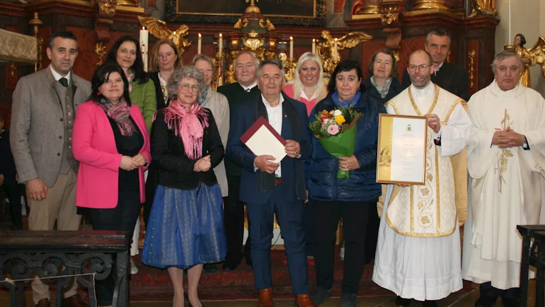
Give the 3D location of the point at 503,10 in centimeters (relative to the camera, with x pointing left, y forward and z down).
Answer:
(-368, 922, -228)

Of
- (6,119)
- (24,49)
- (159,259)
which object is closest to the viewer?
(159,259)

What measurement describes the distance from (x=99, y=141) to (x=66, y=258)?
122 centimetres

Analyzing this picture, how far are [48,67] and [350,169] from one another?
7.44 ft

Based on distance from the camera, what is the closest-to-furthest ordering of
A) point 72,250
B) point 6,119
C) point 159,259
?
point 72,250 < point 159,259 < point 6,119

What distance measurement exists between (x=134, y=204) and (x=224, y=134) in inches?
40.0

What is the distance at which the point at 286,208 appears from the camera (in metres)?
4.16

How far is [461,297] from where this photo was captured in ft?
15.3

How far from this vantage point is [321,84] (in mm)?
4949

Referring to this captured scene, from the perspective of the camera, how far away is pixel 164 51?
4.60m

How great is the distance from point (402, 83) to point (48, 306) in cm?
333

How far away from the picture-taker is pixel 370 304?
448 centimetres

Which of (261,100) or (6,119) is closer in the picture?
(261,100)

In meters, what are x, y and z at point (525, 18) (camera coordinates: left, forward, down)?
(-3.92, 8.96, -2.08)

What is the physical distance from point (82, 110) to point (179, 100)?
64cm

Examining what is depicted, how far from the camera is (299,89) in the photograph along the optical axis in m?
4.99

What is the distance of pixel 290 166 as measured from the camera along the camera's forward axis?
4.20 m

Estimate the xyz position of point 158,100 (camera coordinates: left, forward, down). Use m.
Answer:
(0.90, 4.61, -0.42)

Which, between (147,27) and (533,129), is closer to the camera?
(533,129)

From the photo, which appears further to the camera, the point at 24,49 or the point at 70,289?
the point at 24,49

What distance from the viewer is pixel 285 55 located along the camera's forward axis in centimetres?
821

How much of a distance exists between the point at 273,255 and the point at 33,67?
17.1 ft

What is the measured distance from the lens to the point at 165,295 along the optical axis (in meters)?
4.62
